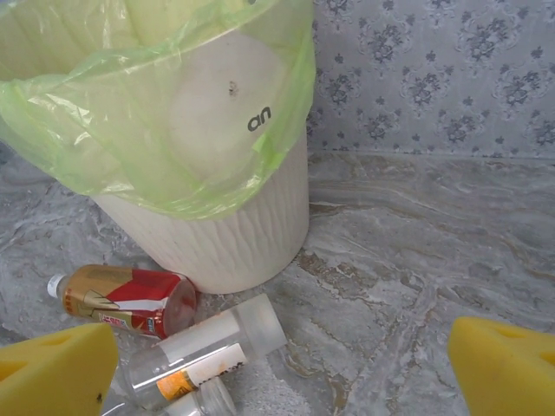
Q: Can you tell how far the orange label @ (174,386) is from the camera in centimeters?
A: 31.5 centimeters
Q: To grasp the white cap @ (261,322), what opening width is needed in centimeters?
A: 3.3 centimeters
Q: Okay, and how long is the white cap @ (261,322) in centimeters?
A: 5.5 centimeters
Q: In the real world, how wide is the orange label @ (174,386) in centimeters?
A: 2.7 centimeters
